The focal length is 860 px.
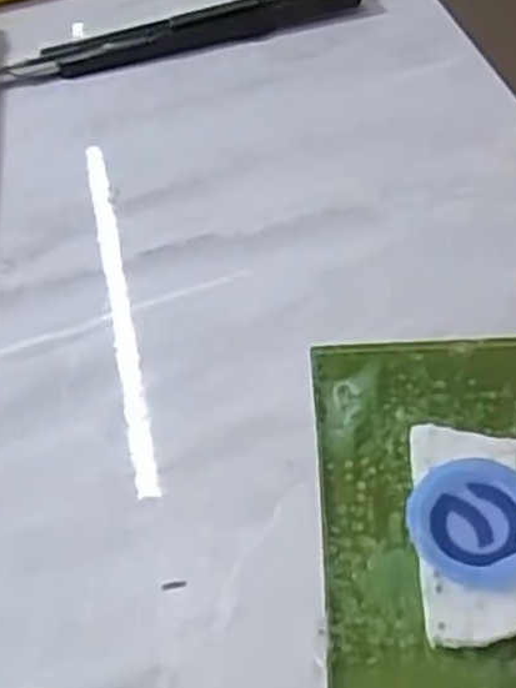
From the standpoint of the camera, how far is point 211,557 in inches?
7.56

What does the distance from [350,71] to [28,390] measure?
160 millimetres

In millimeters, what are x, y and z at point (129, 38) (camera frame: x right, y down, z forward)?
(-48, -116, 317)

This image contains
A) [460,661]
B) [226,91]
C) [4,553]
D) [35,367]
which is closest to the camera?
[460,661]

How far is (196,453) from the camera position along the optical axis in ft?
0.688

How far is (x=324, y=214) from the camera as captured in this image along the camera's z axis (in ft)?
0.837

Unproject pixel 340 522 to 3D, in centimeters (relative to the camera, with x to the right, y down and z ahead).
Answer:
(1.8, 3.8, 18.8)

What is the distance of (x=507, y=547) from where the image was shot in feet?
0.577

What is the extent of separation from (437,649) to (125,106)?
213 millimetres

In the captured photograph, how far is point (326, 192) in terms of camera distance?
261 mm

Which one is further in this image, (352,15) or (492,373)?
(352,15)

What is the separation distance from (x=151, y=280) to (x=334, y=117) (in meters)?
0.089

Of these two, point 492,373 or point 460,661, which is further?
point 492,373

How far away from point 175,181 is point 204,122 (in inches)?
1.20

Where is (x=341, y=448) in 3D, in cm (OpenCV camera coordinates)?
(1.9, 2.4, 19.9)

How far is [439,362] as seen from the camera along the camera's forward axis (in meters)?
0.211

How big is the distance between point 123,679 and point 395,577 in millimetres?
58

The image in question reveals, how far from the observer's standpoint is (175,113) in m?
0.297

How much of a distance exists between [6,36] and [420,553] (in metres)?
0.275

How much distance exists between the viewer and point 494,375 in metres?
0.207

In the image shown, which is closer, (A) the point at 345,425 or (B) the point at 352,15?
(A) the point at 345,425

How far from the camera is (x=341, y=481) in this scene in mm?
194

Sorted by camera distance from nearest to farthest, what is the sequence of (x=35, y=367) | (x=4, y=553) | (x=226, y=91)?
1. (x=4, y=553)
2. (x=35, y=367)
3. (x=226, y=91)
